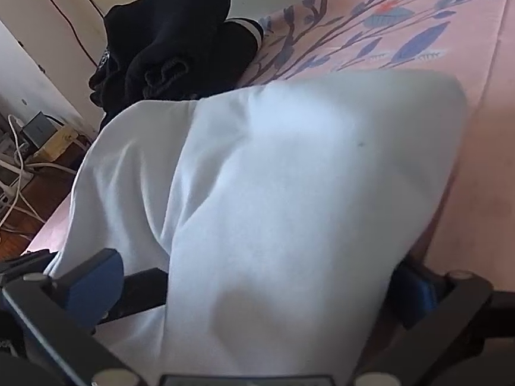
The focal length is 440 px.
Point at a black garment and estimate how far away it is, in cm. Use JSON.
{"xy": [175, 45], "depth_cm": 41.7}
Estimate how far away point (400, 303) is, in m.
0.11
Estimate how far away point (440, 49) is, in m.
0.25
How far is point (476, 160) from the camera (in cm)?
15.9
